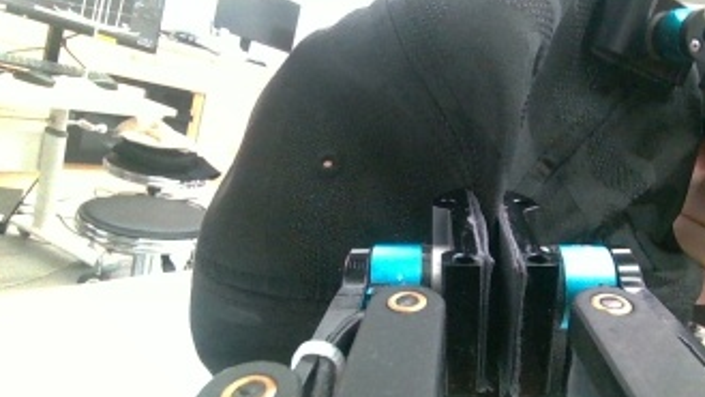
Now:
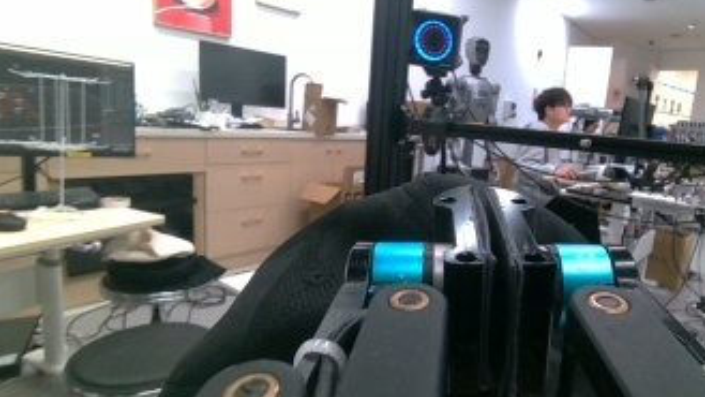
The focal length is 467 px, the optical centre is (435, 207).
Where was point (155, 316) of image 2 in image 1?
[153, 194]
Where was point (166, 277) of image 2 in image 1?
[167, 165]
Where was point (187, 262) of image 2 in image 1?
[188, 158]
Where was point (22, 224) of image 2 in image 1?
[52, 82]
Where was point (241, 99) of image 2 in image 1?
[251, 35]
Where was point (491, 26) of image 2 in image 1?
hidden
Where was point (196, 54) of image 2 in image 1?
out of view
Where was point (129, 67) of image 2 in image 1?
out of view
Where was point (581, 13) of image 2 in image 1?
hidden
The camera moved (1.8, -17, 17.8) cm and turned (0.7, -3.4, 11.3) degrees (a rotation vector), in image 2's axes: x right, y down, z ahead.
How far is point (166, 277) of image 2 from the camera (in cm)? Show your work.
Same point in image 1: (167, 165)
Lens distortion: small
With the camera's turn undone = (167, 165) rotated by (-0.7, 3.4, -11.3) degrees = (200, 221)
Disparity in y = 221 - 277 = -56 px
Pixels from centre = 221 - 207 = 14 px
Depth = (focal length * move down - pixels from centre * move ahead) / disparity = (467 * (-17) - 14 * 17.8) / (-56) = (-7939 - 249.2) / (-56) = -8188.2 / (-56) = 146.2 cm
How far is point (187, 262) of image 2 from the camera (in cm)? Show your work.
Same point in image 1: (188, 158)
Lens distortion: small
With the camera's turn undone = (188, 158) rotated by (-0.7, 3.4, -11.3) degrees = (218, 210)
Disparity in y = 210 - 262 = -52 px
Pixels from centre = 210 - 207 = 3 px
Depth = (focal length * move down - pixels from centre * move ahead) / disparity = (467 * (-17) - 3 * 17.8) / (-52) = (-7939 - 53.4) / (-52) = -7992.4 / (-52) = 153.7 cm
